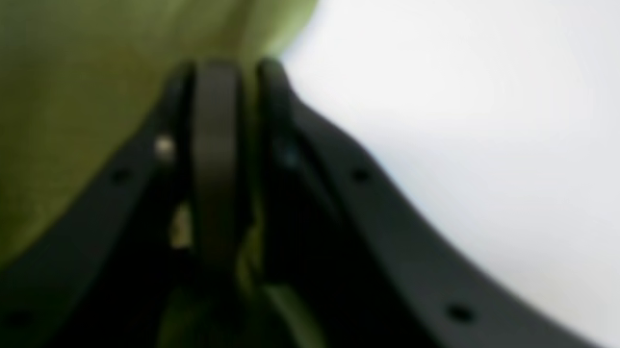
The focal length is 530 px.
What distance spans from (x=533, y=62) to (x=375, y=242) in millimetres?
79

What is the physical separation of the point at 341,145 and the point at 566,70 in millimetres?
67

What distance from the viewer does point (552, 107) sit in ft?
0.418

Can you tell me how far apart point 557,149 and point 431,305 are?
0.078 m

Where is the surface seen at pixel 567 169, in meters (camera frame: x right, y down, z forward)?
(0.056, -0.001, 0.125)

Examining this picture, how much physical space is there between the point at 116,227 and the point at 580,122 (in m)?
0.105

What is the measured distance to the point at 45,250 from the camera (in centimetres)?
6.6

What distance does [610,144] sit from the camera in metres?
0.126

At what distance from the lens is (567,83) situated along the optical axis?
5.03 inches

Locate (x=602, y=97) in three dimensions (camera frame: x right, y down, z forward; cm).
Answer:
(6.5, -1.8, 12.7)

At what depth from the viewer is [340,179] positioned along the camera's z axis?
8.4cm

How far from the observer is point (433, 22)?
131mm

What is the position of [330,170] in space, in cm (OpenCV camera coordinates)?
(0.3, -0.1, 8.5)

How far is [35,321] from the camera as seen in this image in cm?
5.5

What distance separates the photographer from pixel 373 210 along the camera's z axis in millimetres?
79

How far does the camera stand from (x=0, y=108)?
122 mm
